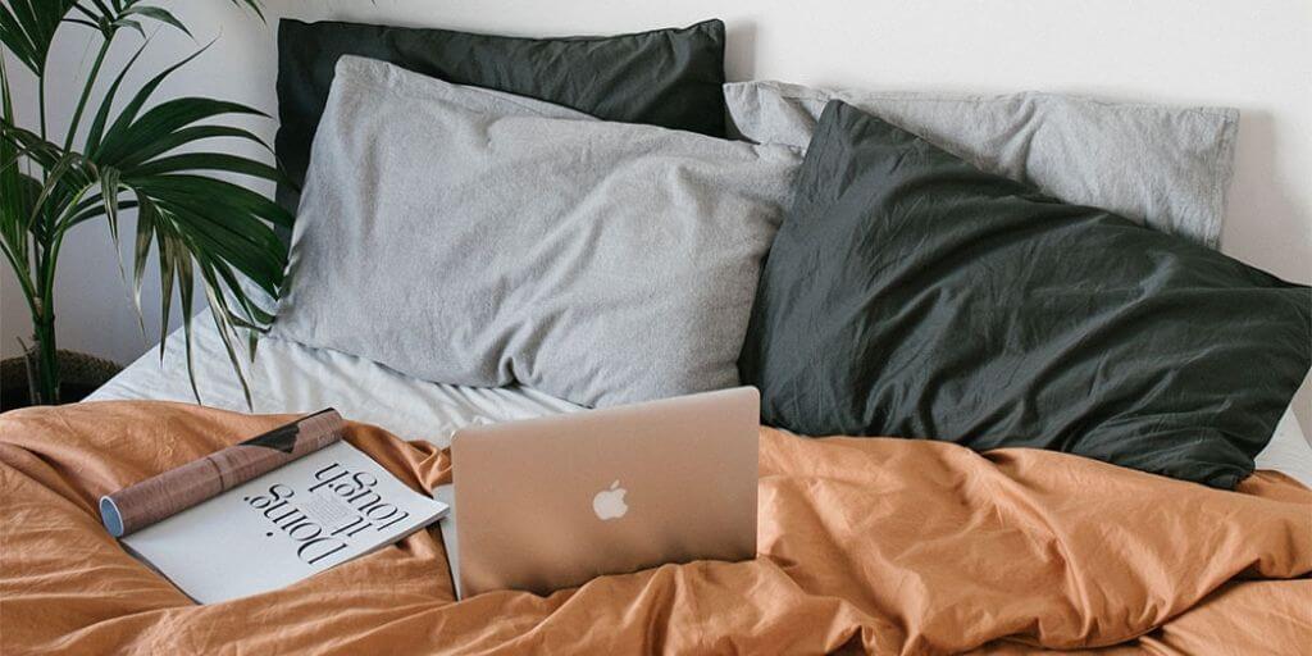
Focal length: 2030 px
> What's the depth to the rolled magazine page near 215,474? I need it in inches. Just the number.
81.6
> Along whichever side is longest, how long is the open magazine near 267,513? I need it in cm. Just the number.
33.5
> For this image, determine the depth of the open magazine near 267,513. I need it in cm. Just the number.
206.5
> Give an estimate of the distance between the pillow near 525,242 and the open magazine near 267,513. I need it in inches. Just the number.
18.8
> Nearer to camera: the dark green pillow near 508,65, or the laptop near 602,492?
laptop
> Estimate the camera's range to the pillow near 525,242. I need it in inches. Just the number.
92.8
